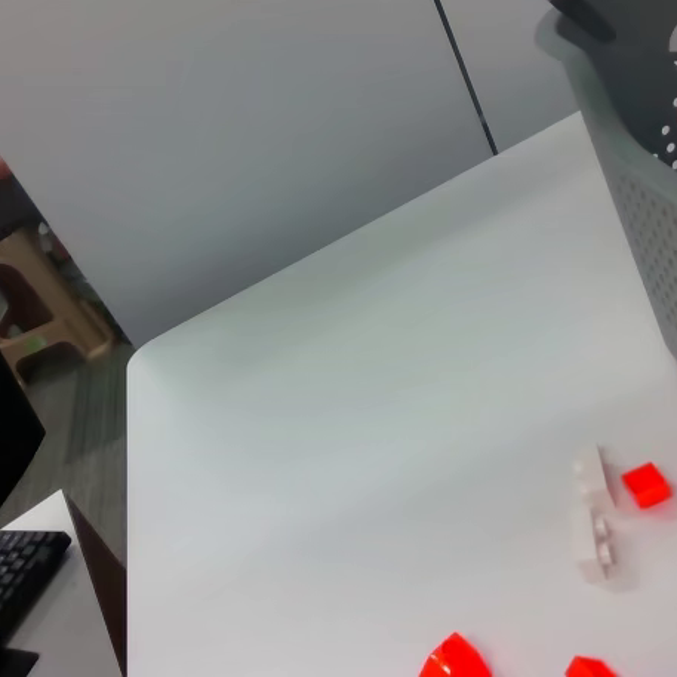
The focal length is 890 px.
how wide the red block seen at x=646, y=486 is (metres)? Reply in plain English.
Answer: About 0.017 m.
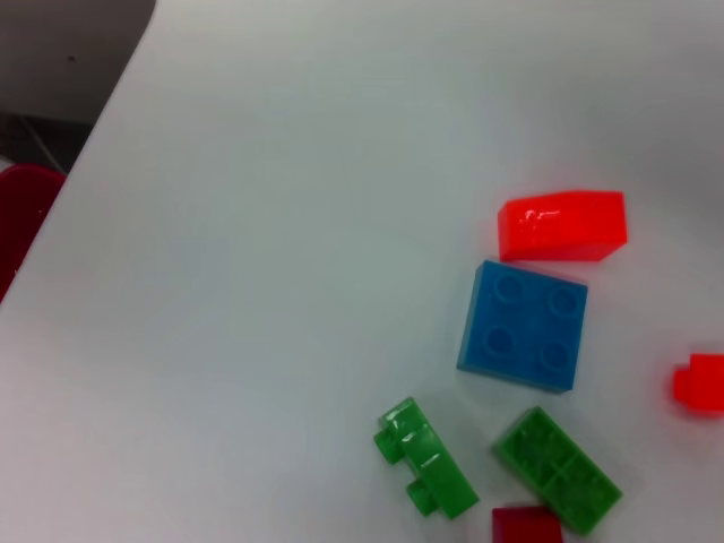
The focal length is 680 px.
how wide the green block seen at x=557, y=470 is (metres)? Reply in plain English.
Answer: About 0.017 m.
